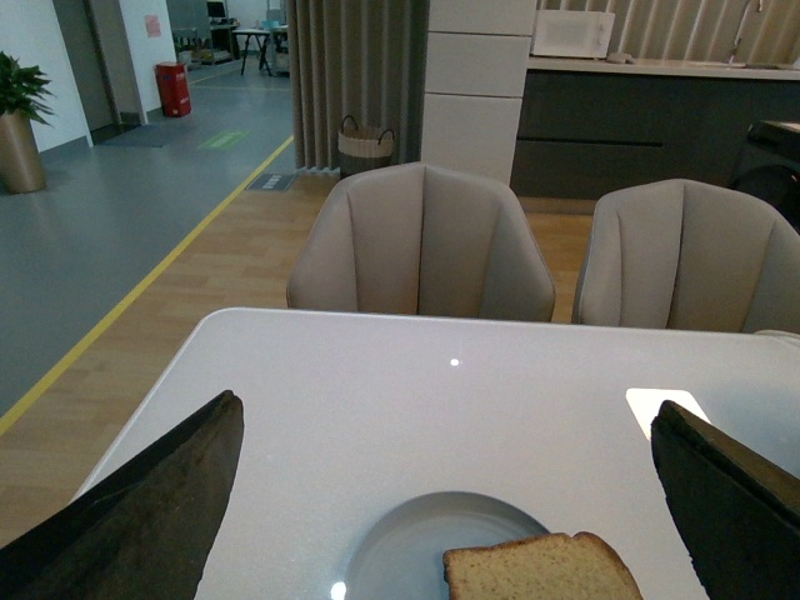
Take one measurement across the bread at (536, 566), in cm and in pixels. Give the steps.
Actual size: about 14.1 cm
Edges: (444, 566), (624, 566)
Size in the image = 624 - 444 = 180 px
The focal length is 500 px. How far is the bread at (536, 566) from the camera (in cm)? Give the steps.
Depth = focal length * actual size / size in the image = 500 * 14.1 / 180 = 39.2 cm
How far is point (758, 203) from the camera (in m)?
0.91
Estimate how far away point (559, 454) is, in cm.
56.2
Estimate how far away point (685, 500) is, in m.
0.09
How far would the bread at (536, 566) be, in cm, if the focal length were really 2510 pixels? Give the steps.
Depth = focal length * actual size / size in the image = 2510 * 14.1 / 180 = 196.6 cm
